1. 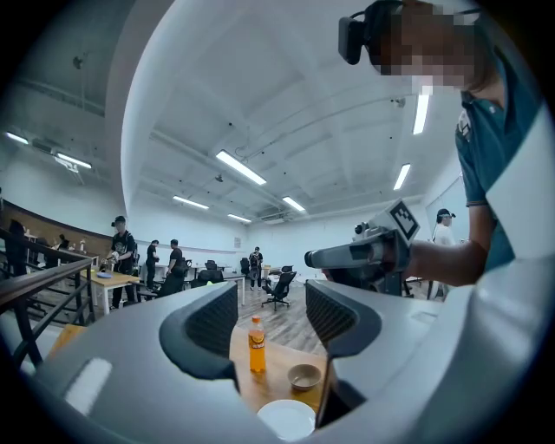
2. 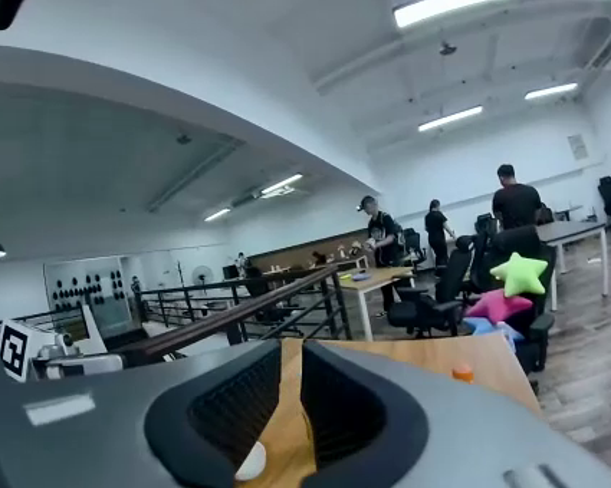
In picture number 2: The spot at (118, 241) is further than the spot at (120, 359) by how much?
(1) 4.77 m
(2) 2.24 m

(1) 4.77 m

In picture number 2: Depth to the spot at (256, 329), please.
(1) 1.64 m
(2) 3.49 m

(2) 3.49 m

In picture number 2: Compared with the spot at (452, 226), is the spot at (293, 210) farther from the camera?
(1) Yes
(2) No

(1) Yes

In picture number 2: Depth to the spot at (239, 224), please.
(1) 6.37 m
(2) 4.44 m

(1) 6.37 m

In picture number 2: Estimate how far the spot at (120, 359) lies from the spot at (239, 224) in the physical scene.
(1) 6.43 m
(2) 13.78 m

(1) 6.43 m

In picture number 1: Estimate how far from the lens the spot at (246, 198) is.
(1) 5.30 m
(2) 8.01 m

(1) 5.30 m

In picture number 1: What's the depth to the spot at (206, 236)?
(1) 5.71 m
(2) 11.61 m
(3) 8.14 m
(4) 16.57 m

(1) 5.71 m

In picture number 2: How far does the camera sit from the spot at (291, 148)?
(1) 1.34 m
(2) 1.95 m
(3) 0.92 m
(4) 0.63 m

(2) 1.95 m

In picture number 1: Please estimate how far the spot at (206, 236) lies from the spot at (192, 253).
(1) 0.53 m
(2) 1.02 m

(2) 1.02 m

